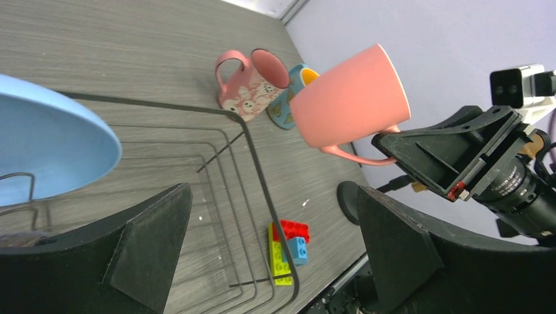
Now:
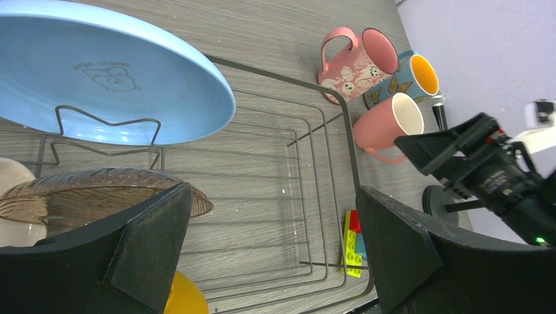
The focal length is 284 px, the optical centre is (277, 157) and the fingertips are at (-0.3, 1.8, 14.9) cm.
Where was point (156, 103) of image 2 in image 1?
[26, 154]
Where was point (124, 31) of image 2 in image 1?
out of view
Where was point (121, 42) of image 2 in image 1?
out of view
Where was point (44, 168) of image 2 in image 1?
out of view
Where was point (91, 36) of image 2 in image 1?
out of view
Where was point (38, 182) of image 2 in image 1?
out of view
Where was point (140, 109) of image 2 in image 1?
[8, 164]
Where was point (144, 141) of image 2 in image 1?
[20, 198]
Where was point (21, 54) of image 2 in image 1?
out of view
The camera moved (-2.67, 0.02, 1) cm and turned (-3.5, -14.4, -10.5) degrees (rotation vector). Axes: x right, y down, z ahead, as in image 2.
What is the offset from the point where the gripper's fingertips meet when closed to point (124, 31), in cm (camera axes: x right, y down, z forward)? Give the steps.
Same point in image 1: out of view, so can't triangulate
Estimated depth ≈ 15.3 cm
Right of the camera ≈ -8.4 cm
Down from the camera ≈ -6.9 cm
From the fingertips = (right, down, depth) - fingertips = (-8.4, -6.9, 15.3) - (-0.3, 1.8, 14.9) = (-8.1, -8.7, 0.4) cm
Between the fingers? no
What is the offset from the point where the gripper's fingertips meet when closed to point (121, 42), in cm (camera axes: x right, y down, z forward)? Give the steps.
Same point in image 1: out of view, so can't triangulate
Estimated depth ≈ 19.8 cm
Right of the camera ≈ -11.0 cm
Down from the camera ≈ -8.2 cm
From the fingertips = (right, down, depth) - fingertips = (-11.0, -8.2, 19.8) - (-0.3, 1.8, 14.9) = (-10.7, -10.0, 4.9) cm
Between the fingers? no
